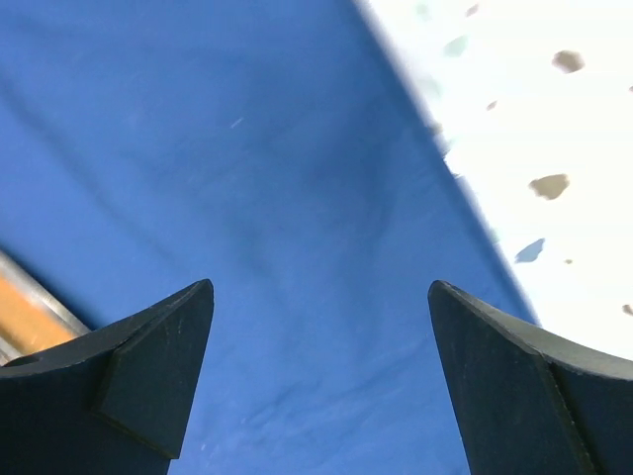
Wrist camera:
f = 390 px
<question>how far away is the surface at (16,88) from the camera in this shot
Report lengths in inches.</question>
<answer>Approximately 7.7 in</answer>
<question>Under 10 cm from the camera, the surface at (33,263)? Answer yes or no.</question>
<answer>No</answer>
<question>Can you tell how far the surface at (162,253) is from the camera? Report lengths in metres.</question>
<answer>Approximately 0.235 m</answer>
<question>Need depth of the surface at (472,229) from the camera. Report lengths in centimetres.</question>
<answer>Approximately 21.2 cm</answer>
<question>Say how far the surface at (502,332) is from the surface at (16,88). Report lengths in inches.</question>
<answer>Approximately 9.7 in</answer>
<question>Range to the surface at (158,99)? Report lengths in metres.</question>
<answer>Approximately 0.192 m</answer>
